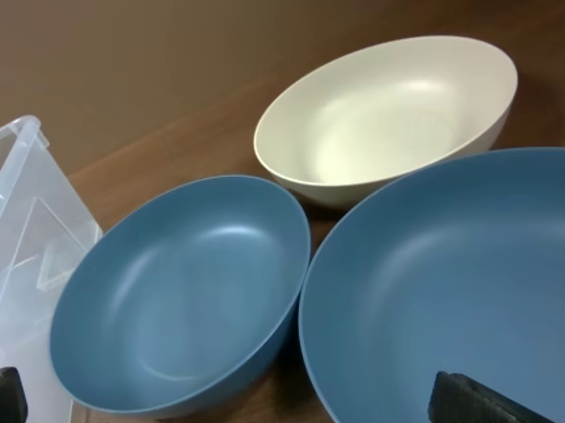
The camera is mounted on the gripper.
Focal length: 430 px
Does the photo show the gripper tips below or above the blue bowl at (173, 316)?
In the photo, the gripper tips are below the blue bowl at (173, 316).
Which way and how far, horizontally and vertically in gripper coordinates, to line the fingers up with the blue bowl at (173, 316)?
You'd move 0.053 m left and 0.127 m down.
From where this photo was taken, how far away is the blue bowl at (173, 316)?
Approximately 0.336 m.
